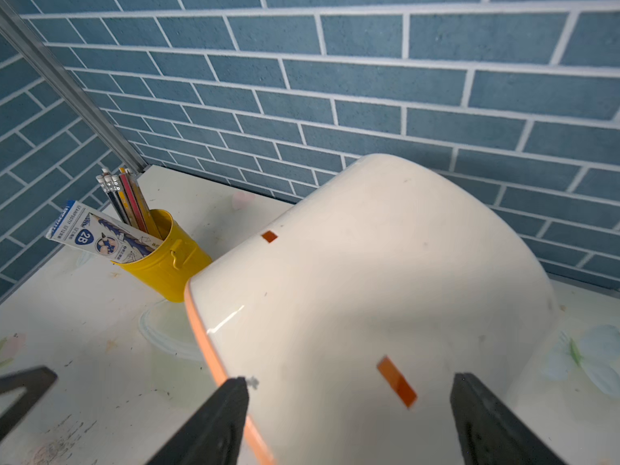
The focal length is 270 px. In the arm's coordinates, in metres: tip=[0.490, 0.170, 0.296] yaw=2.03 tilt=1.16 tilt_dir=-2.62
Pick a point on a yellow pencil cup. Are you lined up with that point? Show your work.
Yellow pencil cup: at (178, 260)
Going straight down, the gripper lands at: (353, 405)
Offset right in the picture: about -0.271 m
Offset up in the picture: about 0.197 m
Picture right, in the arm's axes = (cos(yaw), sin(yaw)) = (cos(2.03), sin(2.03)) = (-0.443, 0.896)
Picture up, in the arm's axes = (-sin(yaw), cos(yaw)) = (-0.896, -0.443)
Move = offset right * picture right + offset up * picture up = -0.271 * (-0.443, 0.896) + 0.197 * (-0.896, -0.443) = (-0.056, -0.330) m
New position = tip + move = (0.490, 0.170) + (-0.056, -0.330) = (0.434, -0.160) m
Length of the move = sqrt((-0.056)^2 + (-0.330)^2) = 0.335 m
Lined up (within 0.02 m)? 0.335 >= 0.02, so no
